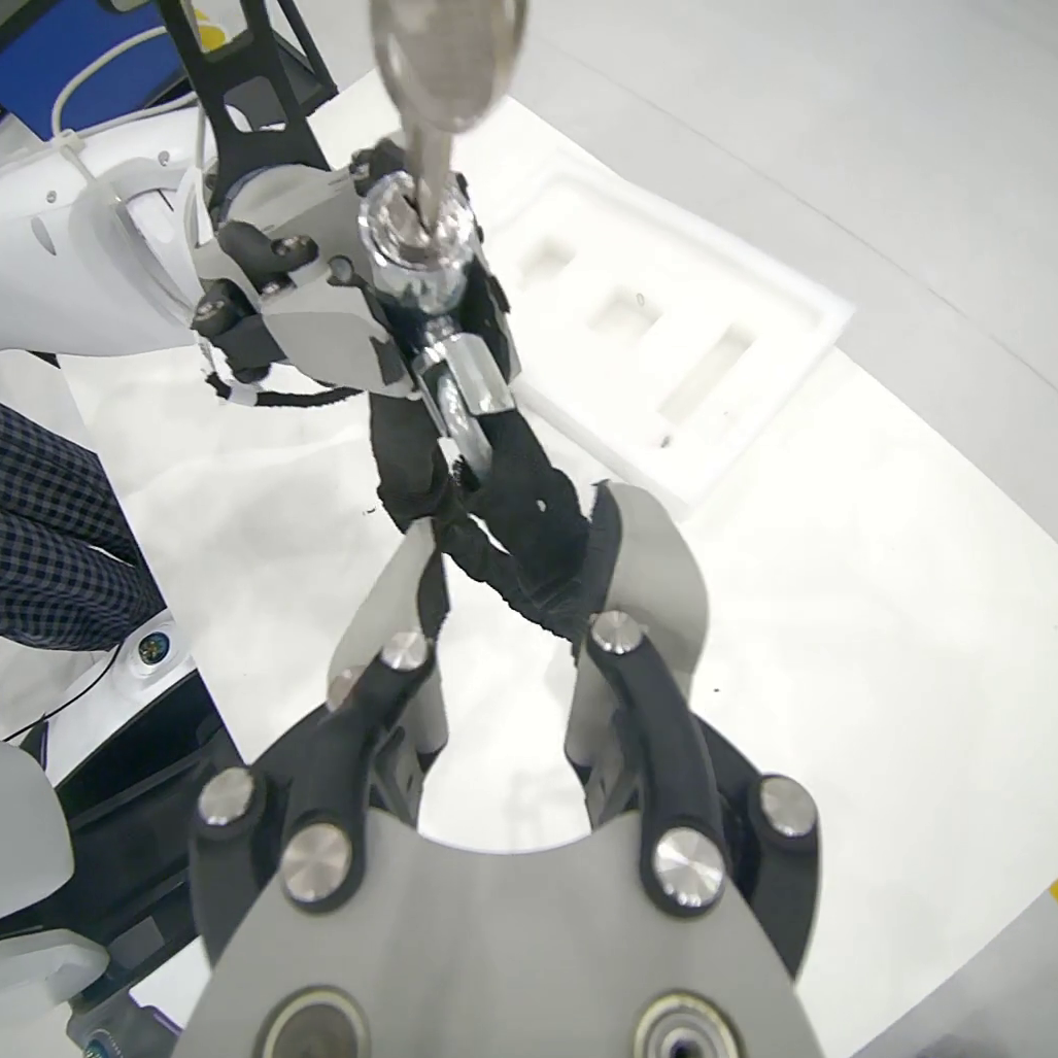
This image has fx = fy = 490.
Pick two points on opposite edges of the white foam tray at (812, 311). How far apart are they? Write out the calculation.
Real span ≈ 22.3 cm
Edges: (560, 431), (703, 221)
Span in pixels = sqrt((703 - 560)^2 + (431 - 221)^2) = 254 px
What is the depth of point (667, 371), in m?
0.392
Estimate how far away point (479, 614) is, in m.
0.403
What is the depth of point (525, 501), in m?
0.112
